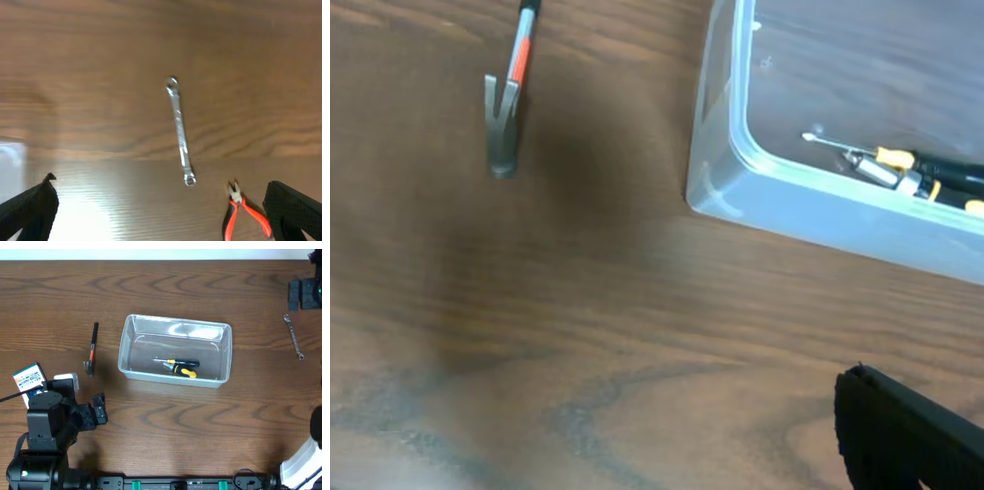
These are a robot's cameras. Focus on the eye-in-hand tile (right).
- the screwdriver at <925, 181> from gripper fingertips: 12.5 inches
